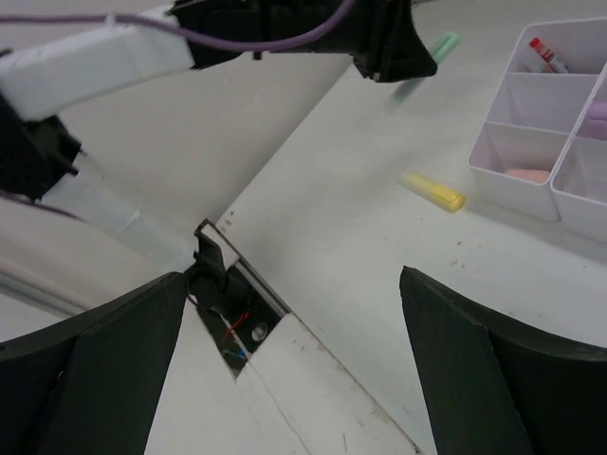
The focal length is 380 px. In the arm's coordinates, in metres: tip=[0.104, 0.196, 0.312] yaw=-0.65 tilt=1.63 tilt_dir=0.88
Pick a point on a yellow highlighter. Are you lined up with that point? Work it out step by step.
Yellow highlighter: at (432, 191)
Going straight down, the gripper lands at: (498, 444)
Error right in the picture ≈ 0.024 m (measured parallel to the ground, though from here the point appears left of the landing spot)
Error up in the picture ≈ 0.299 m
Picture right, in the arm's axes = (cos(yaw), sin(yaw)) = (cos(-0.65), sin(-0.65)) = (0.796, -0.605)
Picture up, in the arm's axes = (-sin(yaw), cos(yaw)) = (0.605, 0.796)
Move = error right · picture right + error up · picture up = 0.024 · (0.796, -0.605) + 0.299 · (0.605, 0.796) = (0.200, 0.223) m
Goal = tip + move = (0.104, 0.196) + (0.200, 0.223) = (0.304, 0.419) m
Distance to move = √(0.200² + 0.223²) = 0.300 m
Lined up (within 0.02 m)? 0.300 ≥ 0.02, so no
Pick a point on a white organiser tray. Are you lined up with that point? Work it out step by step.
White organiser tray: at (519, 128)
Going straight down, the gripper lands at: (498, 444)
Error right in the picture ≈ 0.137 m
Error up in the picture ≈ 0.251 m
Picture right, in the arm's axes = (cos(yaw), sin(yaw)) = (cos(-0.65), sin(-0.65)) = (0.796, -0.605)
Picture up, in the arm's axes = (-sin(yaw), cos(yaw)) = (0.605, 0.796)
Move = error right · picture right + error up · picture up = 0.137 · (0.796, -0.605) + 0.251 · (0.605, 0.796) = (0.261, 0.117) m
Goal = tip + move = (0.104, 0.196) + (0.261, 0.117) = (0.365, 0.313) m
Distance to move = √(0.261² + 0.117²) = 0.286 m
Lined up (within 0.02 m)? 0.286 ≥ 0.02, so no
